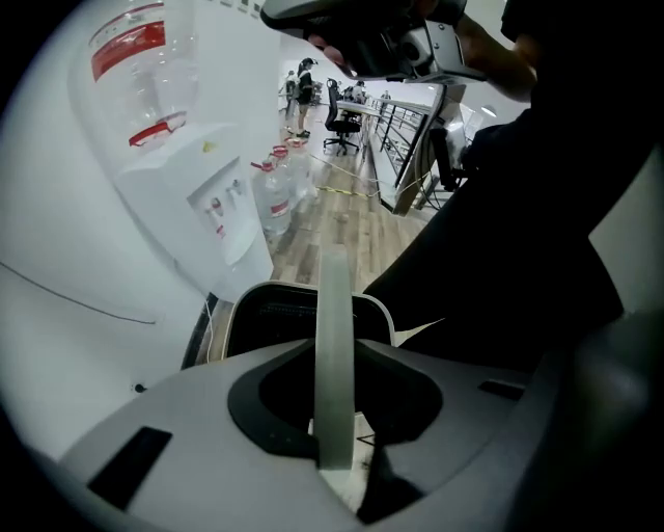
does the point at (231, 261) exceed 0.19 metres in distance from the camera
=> yes
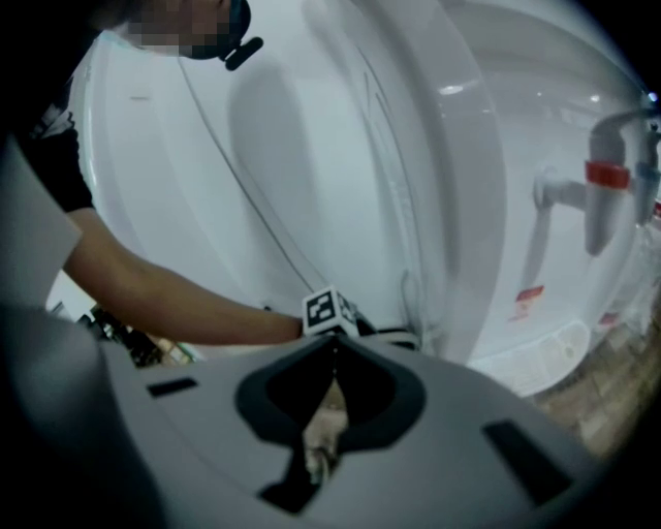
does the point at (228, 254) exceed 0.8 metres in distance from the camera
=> no
